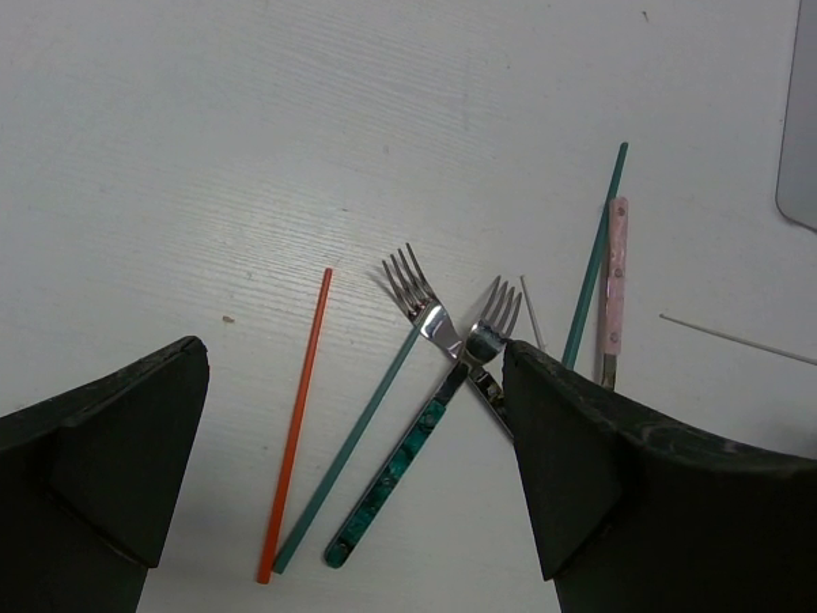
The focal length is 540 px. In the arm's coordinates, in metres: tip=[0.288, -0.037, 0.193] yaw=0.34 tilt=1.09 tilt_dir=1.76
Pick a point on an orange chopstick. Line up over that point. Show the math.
Orange chopstick: at (277, 511)
Spot straight below the gripper: (282, 371)
Error right in the picture ≈ 0.000 m
Error up in the picture ≈ -0.081 m
Picture right, in the arm's axes = (cos(yaw), sin(yaw)) = (cos(0.34), sin(0.34)) = (0.943, 0.333)
Picture up, in the arm's axes = (-sin(yaw), cos(yaw)) = (-0.333, 0.943)
Move = error right × picture right + error up × picture up = 0.000 × (0.943, 0.333) + (-0.081) × (-0.333, 0.943) = (0.027, -0.076) m
Goal = tip + move = (0.288, -0.037) + (0.027, -0.076) = (0.315, -0.113) m
Distance to move = √(0.027² + (-0.076)²) = 0.081 m
Lined up before the move (within 0.02 m)? 0.081 ≥ 0.02, so no
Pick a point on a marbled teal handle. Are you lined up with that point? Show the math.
Marbled teal handle: at (362, 517)
Spot straight below the gripper: (282, 371)
Error right in the picture ≈ 0.049 m
Error up in the picture ≈ -0.085 m
Picture right, in the arm's axes = (cos(yaw), sin(yaw)) = (cos(0.34), sin(0.34)) = (0.943, 0.333)
Picture up, in the arm's axes = (-sin(yaw), cos(yaw)) = (-0.333, 0.943)
Move = error right × picture right + error up × picture up = 0.049 × (0.943, 0.333) + (-0.085) × (-0.333, 0.943) = (0.075, -0.064) m
Goal = tip + move = (0.288, -0.037) + (0.075, -0.064) = (0.363, -0.101) m
Distance to move = √(0.075² + (-0.064)²) = 0.099 m
Lined up (within 0.02 m)? 0.099 ≥ 0.02, so no
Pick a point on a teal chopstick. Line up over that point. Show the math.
Teal chopstick: at (325, 484)
Spot straight below the gripper: (282, 371)
Error right in the picture ≈ 0.029 m
Error up in the picture ≈ -0.066 m
Picture right, in the arm's axes = (cos(yaw), sin(yaw)) = (cos(0.34), sin(0.34)) = (0.943, 0.333)
Picture up, in the arm's axes = (-sin(yaw), cos(yaw)) = (-0.333, 0.943)
Move = error right × picture right + error up × picture up = 0.029 × (0.943, 0.333) + (-0.066) × (-0.333, 0.943) = (0.049, -0.053) m
Goal = tip + move = (0.288, -0.037) + (0.049, -0.053) = (0.337, -0.090) m
Distance to move = √(0.049² + (-0.053)²) = 0.072 m
Lined up before the move (within 0.02 m)? 0.072 ≥ 0.02, so no
